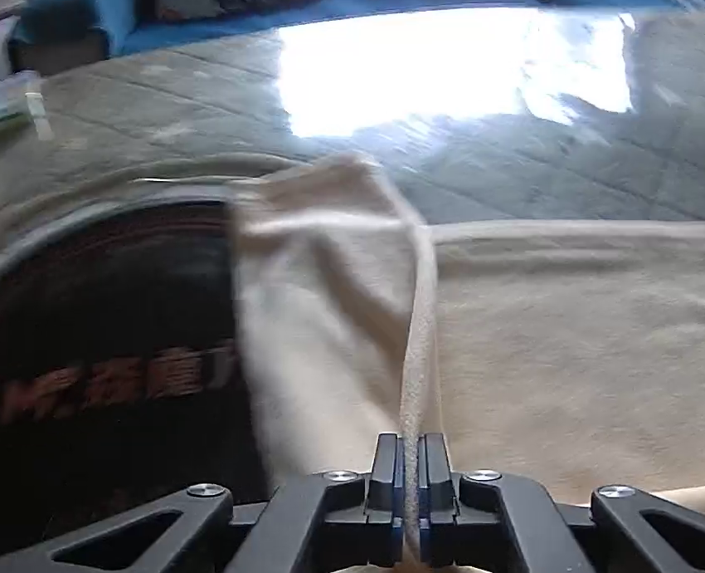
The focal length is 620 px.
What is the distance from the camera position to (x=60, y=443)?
0.687ft

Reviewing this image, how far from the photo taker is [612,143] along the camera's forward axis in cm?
32.9

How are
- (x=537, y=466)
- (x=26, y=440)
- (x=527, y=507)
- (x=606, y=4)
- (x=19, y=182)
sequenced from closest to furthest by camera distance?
(x=527, y=507) < (x=537, y=466) < (x=26, y=440) < (x=19, y=182) < (x=606, y=4)

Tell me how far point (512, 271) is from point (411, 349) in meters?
0.061

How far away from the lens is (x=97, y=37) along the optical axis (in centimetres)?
113.3

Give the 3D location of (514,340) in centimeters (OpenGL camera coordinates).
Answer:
(5.9, -2.0, -22.1)

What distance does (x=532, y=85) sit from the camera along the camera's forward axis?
0.382 meters

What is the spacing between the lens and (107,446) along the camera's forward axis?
0.684 ft

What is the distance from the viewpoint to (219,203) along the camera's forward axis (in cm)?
30.6

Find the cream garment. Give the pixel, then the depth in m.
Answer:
[655,347], 0.211 m

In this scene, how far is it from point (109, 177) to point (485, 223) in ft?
0.695

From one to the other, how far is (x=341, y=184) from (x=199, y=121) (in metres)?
0.132

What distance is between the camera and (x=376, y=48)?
43.8 cm

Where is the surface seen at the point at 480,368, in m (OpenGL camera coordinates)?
(0.045, -0.029, -0.214)

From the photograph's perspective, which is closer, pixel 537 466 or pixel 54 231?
pixel 537 466

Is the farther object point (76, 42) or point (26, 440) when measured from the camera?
point (76, 42)

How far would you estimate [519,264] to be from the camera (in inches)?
9.76

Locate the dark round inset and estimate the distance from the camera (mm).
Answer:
(75,380), 231 mm

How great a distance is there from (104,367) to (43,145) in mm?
214
